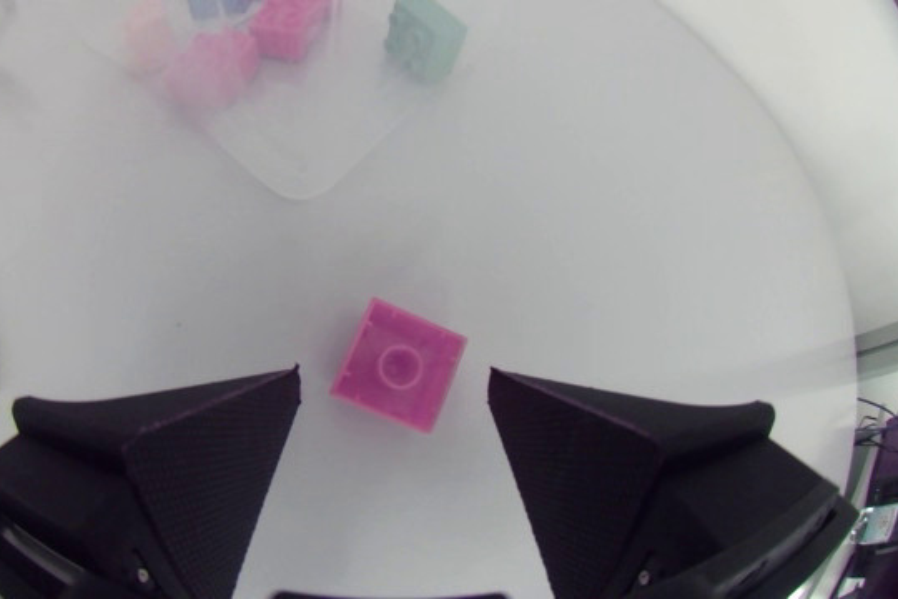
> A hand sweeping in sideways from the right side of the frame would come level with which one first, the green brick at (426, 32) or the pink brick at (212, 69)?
The green brick
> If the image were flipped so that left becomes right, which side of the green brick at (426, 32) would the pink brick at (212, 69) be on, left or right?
Right
